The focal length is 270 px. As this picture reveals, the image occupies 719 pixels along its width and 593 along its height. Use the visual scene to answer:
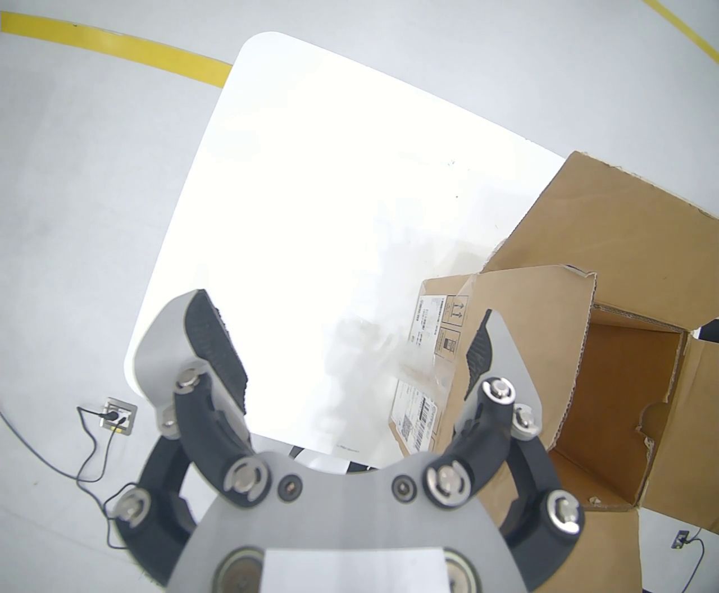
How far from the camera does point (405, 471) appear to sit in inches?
2.28

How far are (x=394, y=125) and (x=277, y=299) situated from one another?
327 mm

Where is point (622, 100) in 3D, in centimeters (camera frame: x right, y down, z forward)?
(130.7, -94.8, 113.0)

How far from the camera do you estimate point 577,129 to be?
1104 millimetres

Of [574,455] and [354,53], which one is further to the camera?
[354,53]

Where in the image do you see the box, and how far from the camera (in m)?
(563, 348), 0.167 m

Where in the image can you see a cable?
[109,443]

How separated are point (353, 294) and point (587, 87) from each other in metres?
1.603

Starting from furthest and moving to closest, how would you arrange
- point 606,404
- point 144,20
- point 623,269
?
point 144,20
point 606,404
point 623,269

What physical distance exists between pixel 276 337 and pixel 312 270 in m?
0.115

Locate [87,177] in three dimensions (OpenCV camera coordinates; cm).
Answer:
(-98.6, -45.8, 94.1)

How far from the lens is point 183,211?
1.271 ft

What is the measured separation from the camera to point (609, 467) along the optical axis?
1.160 ft

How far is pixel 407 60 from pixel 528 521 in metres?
1.399

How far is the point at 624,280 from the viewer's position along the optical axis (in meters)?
0.253

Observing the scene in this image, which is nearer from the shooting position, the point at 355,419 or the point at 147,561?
the point at 147,561

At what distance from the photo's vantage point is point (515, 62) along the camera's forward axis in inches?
42.06

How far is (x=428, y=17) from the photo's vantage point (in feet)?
3.362

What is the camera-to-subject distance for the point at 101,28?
92.9 cm
